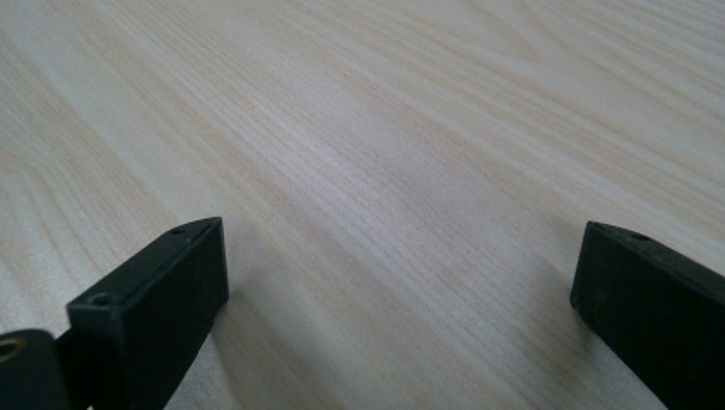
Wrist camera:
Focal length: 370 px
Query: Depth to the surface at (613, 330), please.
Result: 0.075 metres from the camera.
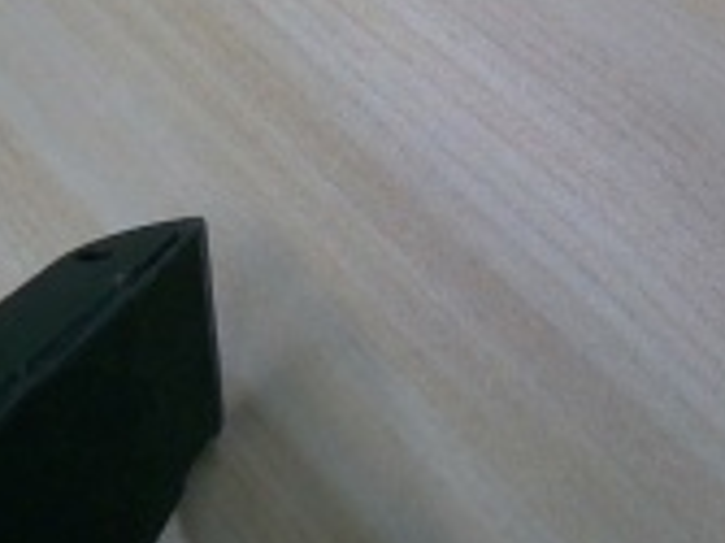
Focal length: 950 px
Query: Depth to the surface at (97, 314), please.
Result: 0.068 metres from the camera.
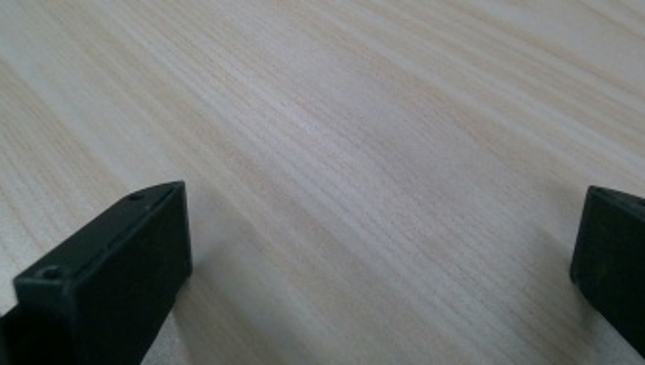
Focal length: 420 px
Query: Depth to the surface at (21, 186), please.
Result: 0.112 metres from the camera.
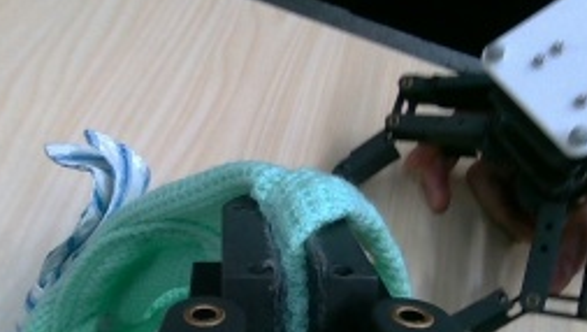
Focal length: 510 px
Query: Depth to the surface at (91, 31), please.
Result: 0.327 metres from the camera.
